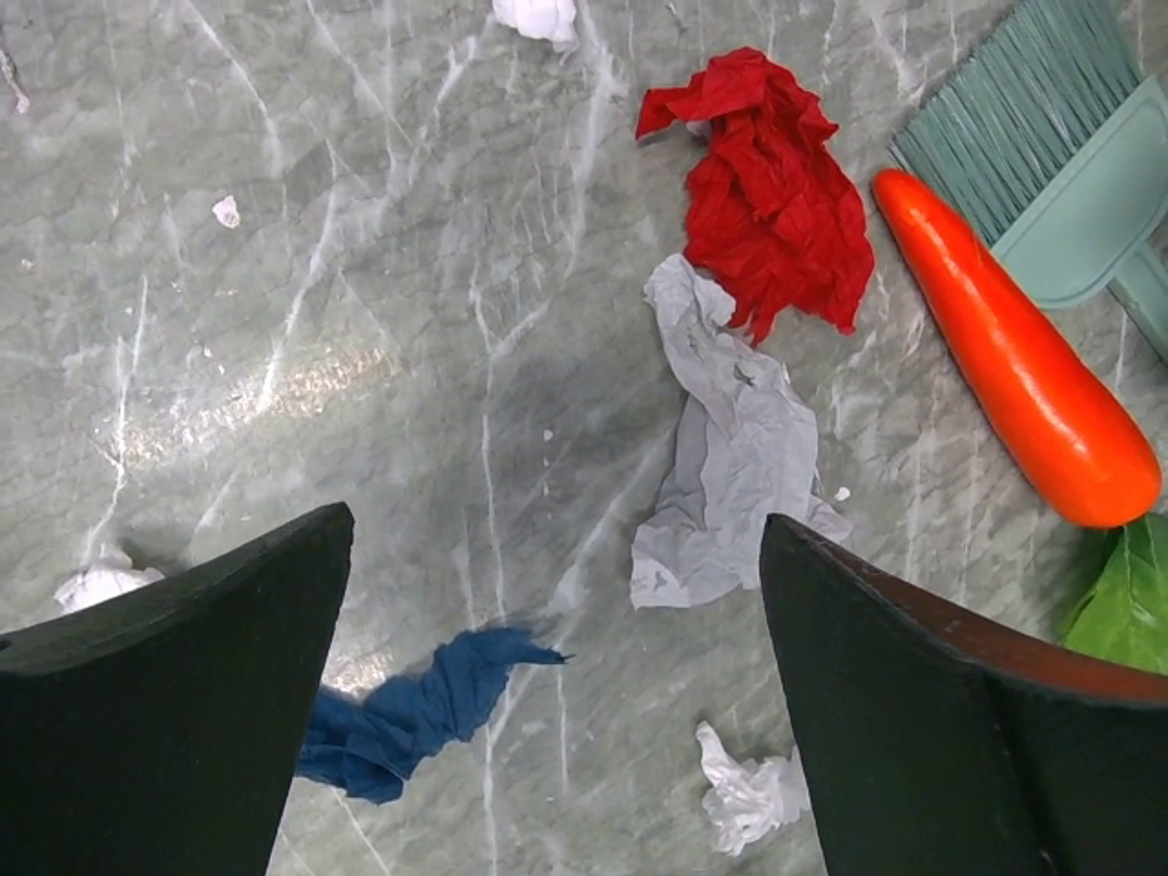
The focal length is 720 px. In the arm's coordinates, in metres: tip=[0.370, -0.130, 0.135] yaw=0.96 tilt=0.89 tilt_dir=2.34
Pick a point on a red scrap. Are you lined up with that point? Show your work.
Red scrap: pixel (776, 223)
Where the gripper would land if lowered vertically: (495, 486)
Gap right in the picture ≈ 0.094 m
Gap up in the picture ≈ 0.094 m
Picture right, in the arm's axes = (cos(yaw), sin(yaw)) = (cos(0.96), sin(0.96)) = (0.574, 0.819)
Picture up, in the arm's axes = (-sin(yaw), cos(yaw)) = (-0.819, 0.574)
Move = gap right × picture right + gap up × picture up = 0.094 × (0.574, 0.819) + 0.094 × (-0.819, 0.574) = (-0.023, 0.131) m
Target = tip + move = (0.370, -0.130) + (-0.023, 0.131) = (0.347, 0.001) m
Distance to move = √((-0.023)² + 0.131²) = 0.133 m
Lined up (within 0.02 m)? 0.133 ≥ 0.02, so no
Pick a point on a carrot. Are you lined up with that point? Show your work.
Carrot: pixel (1072, 438)
Where the gripper would land if lowered vertically: (495, 486)
Gap right in the picture ≈ 0.225 m
Gap up in the picture ≈ 0.019 m
Picture right, in the arm's axes = (cos(yaw), sin(yaw)) = (cos(0.96), sin(0.96)) = (0.574, 0.819)
Picture up, in the arm's axes = (-sin(yaw), cos(yaw)) = (-0.819, 0.574)
Move = gap right × picture right + gap up × picture up = 0.225 × (0.574, 0.819) + 0.019 × (-0.819, 0.574) = (0.114, 0.195) m
Target = tip + move = (0.370, -0.130) + (0.114, 0.195) = (0.484, 0.065) m
Distance to move = √(0.114² + 0.195²) = 0.226 m
Lined up (within 0.02 m)? 0.226 ≥ 0.02, so no
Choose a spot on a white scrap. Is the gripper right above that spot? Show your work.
White scrap: pixel (752, 798)
Where the gripper would land if lowered vertically: (495, 486)
Gap right in the picture ≈ 0.096 m
Gap up in the picture ≈ -0.120 m
Picture right, in the arm's axes = (cos(yaw), sin(yaw)) = (cos(0.96), sin(0.96)) = (0.574, 0.819)
Picture up, in the arm's axes = (-sin(yaw), cos(yaw)) = (-0.819, 0.574)
Move = gap right × picture right + gap up × picture up = 0.096 × (0.574, 0.819) + (-0.120) × (-0.819, 0.574) = (0.153, 0.010) m
Target = tip + move = (0.370, -0.130) + (0.153, 0.010) = (0.523, -0.120) m
Distance to move = √(0.153² + 0.010²) = 0.153 m
Lined up (within 0.02 m)? 0.153 ≥ 0.02, so no
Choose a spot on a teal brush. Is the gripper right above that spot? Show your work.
Teal brush: pixel (1041, 141)
Where the gripper would land if lowered vertically: (495, 486)
Gap right in the picture ≈ 0.236 m
Gap up in the picture ≈ 0.149 m
Picture right, in the arm's axes = (cos(yaw), sin(yaw)) = (cos(0.96), sin(0.96)) = (0.574, 0.819)
Picture up, in the arm's axes = (-sin(yaw), cos(yaw)) = (-0.819, 0.574)
Move = gap right × picture right + gap up × picture up = 0.236 × (0.574, 0.819) + 0.149 × (-0.819, 0.574) = (0.013, 0.279) m
Target = tip + move = (0.370, -0.130) + (0.013, 0.279) = (0.383, 0.149) m
Distance to move = √(0.013² + 0.279²) = 0.279 m
Lined up (within 0.02 m)? 0.279 ≥ 0.02, so no
